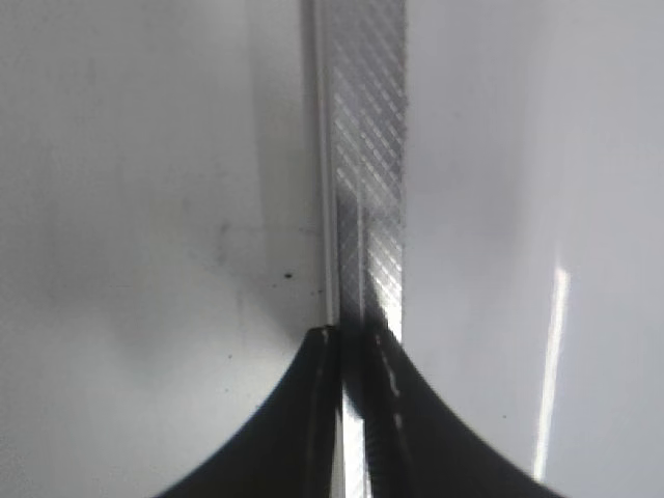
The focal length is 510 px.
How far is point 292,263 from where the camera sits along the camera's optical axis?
0.12 meters

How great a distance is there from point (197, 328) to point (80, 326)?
26mm

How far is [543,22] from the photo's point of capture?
0.11 meters

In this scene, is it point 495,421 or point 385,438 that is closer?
point 385,438

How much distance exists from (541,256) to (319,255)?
60 millimetres

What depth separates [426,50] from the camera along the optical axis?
0.358ft

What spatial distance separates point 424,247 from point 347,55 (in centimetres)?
5.1

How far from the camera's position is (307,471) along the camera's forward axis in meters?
0.07

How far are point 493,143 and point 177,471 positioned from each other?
11.6 cm

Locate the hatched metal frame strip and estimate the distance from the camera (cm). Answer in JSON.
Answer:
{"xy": [368, 156], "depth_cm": 10.5}

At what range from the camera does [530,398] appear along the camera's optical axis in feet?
0.47

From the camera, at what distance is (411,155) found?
0.12m

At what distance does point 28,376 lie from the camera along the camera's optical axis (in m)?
0.12

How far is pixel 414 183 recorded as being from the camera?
0.12m

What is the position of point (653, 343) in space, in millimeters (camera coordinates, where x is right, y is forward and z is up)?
(93, 150, -33)

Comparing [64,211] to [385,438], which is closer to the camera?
[385,438]

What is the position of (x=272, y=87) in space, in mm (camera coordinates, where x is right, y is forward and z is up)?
(-12, 106, 30)
